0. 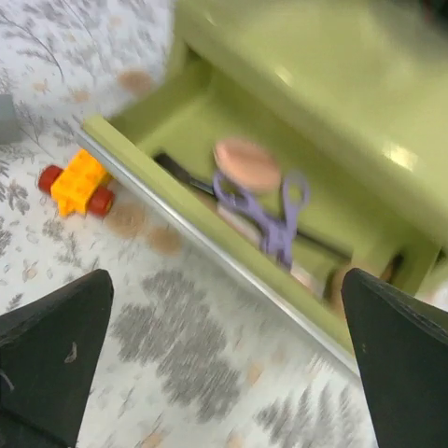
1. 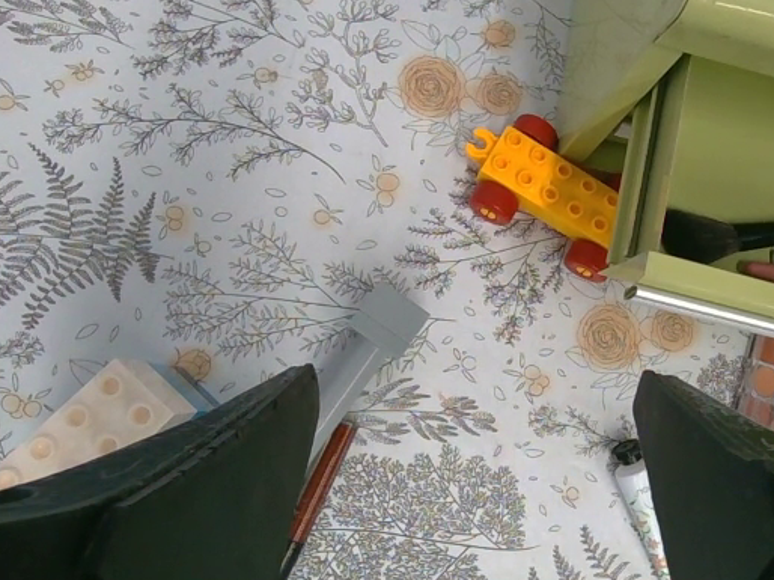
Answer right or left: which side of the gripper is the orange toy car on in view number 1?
Right.
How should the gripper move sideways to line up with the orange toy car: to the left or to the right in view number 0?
Left.
